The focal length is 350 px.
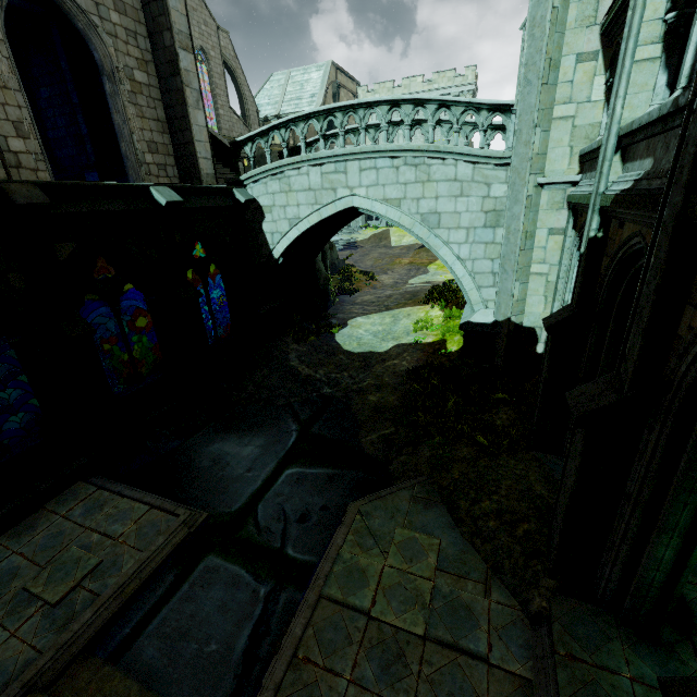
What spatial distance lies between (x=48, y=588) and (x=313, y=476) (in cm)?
478

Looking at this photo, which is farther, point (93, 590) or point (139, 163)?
point (139, 163)

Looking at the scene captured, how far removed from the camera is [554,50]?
25.3 feet

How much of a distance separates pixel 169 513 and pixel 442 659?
543 cm

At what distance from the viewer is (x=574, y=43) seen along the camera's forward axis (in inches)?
302

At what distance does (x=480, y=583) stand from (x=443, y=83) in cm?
4918

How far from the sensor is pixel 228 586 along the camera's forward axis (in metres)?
5.82

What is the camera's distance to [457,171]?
9625mm

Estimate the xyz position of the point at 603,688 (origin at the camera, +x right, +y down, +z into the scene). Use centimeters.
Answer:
(294, 392, 401)

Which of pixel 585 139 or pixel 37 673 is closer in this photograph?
pixel 37 673

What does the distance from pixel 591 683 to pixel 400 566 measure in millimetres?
2569

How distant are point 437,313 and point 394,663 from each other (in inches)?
504

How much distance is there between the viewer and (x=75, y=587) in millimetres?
5629

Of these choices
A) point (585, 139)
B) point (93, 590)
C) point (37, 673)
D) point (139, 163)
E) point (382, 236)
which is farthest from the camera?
point (382, 236)

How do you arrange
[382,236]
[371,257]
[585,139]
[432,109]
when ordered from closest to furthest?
1. [585,139]
2. [432,109]
3. [371,257]
4. [382,236]

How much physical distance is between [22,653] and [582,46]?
48.5 feet

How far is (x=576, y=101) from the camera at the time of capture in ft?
26.3

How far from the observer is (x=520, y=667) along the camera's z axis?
4379 mm

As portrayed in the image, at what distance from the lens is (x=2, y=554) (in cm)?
629

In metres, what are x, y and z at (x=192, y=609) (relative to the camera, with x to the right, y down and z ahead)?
(-2.48, 4.14, 5.53)

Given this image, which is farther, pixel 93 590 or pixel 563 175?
pixel 563 175

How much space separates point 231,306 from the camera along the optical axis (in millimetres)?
12945

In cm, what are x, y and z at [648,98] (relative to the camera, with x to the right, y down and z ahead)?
(446, -372, 518)
